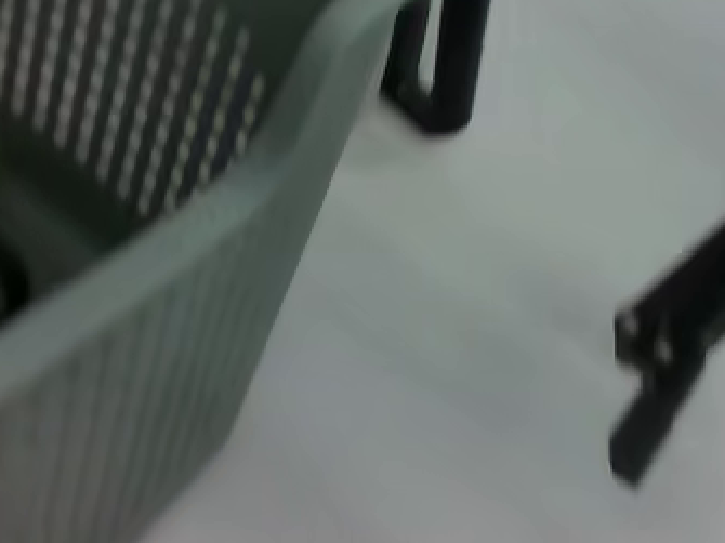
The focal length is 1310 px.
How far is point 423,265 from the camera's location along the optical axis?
1.679 ft

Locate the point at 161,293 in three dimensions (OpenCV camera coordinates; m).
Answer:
(-0.044, 0.005, 0.287)

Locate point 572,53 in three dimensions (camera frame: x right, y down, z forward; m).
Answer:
(0.103, -0.107, 0.642)

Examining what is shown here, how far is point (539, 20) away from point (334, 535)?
32.9cm

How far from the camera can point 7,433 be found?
264 mm

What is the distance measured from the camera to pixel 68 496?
0.315 m

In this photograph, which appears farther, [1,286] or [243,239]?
[1,286]

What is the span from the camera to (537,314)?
510 mm

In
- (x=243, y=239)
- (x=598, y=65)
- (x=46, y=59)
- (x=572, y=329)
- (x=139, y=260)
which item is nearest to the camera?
(x=139, y=260)

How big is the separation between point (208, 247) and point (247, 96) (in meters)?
0.132

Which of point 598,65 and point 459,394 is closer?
point 459,394

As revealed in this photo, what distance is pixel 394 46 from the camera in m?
0.538

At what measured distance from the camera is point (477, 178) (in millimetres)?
557

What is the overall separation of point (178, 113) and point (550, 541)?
0.609 feet

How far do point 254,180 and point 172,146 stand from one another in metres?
0.147

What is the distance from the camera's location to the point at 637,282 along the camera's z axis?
53.9 cm

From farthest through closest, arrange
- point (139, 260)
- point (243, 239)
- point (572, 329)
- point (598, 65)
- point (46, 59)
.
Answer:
point (598, 65)
point (572, 329)
point (46, 59)
point (243, 239)
point (139, 260)

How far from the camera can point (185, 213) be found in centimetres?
27.3

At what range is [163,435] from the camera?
1.150 ft

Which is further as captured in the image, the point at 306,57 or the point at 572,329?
the point at 572,329

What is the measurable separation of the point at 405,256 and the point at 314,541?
137mm

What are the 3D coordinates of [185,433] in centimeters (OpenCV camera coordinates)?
(-4.9, 4.5, 37.0)

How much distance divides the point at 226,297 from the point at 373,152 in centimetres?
23.2
